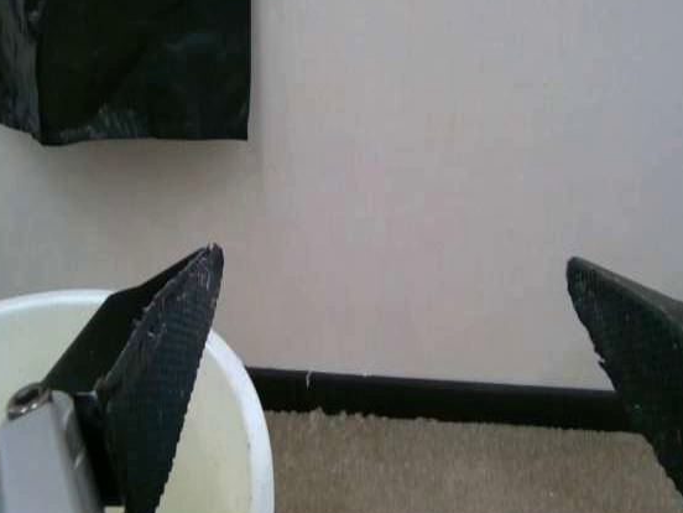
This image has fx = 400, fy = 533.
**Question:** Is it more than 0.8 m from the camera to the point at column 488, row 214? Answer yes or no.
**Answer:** No

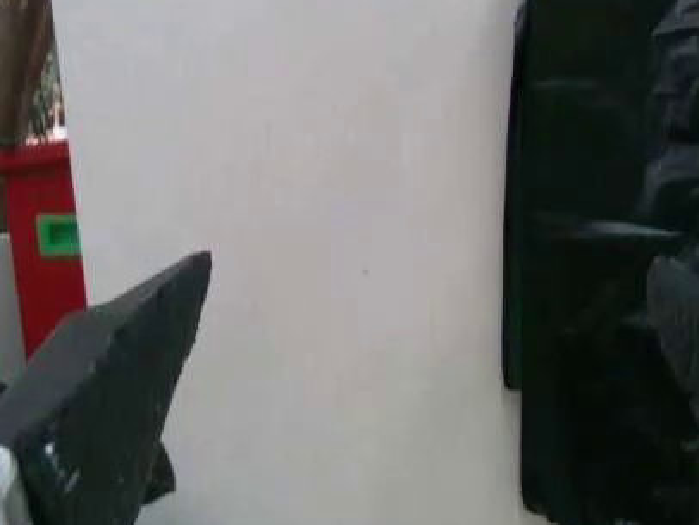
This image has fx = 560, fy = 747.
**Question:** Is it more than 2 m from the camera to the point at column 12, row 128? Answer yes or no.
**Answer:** No

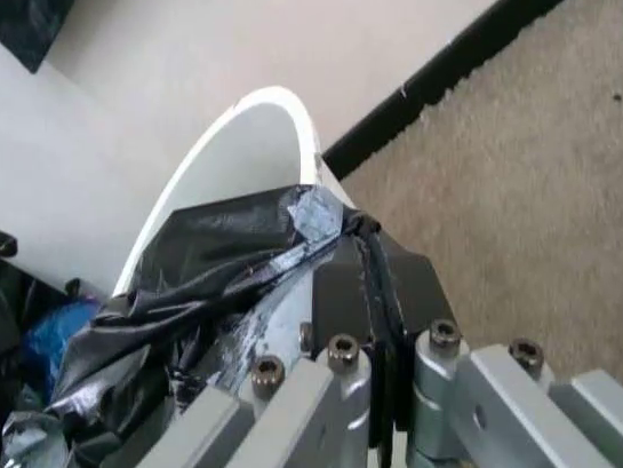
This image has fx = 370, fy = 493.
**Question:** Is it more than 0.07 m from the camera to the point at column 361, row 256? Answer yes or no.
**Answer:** Yes

